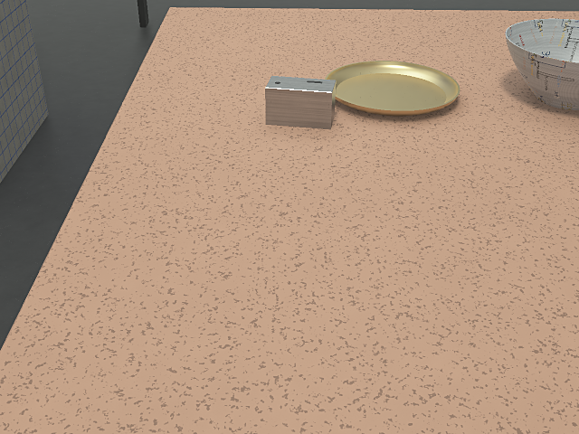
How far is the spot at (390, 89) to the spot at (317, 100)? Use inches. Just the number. 4.8
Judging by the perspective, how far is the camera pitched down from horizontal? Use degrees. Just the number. 32
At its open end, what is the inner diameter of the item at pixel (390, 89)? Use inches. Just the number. 5.2
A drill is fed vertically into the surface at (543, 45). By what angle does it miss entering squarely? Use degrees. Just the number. 57
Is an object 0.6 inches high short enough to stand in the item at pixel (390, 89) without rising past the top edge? no
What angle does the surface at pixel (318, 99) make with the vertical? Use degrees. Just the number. 0
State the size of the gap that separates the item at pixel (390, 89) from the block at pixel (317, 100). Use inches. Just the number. 0.4
